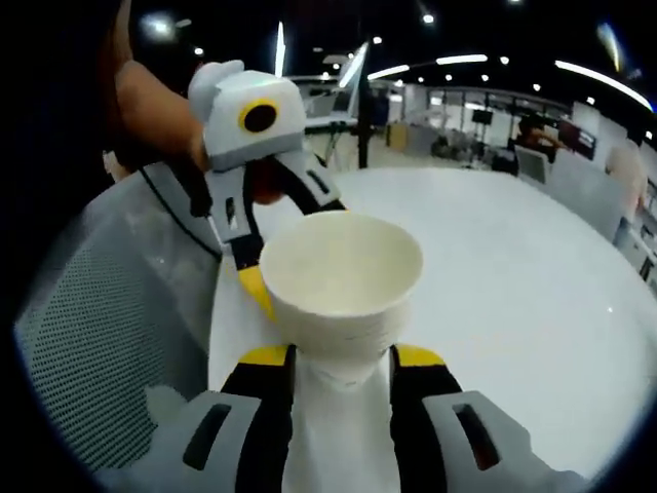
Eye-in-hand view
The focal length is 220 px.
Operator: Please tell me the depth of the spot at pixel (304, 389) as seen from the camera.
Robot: 13.8 cm
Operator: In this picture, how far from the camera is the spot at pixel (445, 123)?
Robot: 444.1 cm
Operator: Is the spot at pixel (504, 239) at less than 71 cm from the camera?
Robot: Yes
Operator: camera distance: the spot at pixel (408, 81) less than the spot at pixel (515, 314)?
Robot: No
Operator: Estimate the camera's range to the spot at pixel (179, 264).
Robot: 20.8 cm
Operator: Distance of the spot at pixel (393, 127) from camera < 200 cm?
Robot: No
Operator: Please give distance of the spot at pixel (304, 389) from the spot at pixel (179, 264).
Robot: 19.9 cm
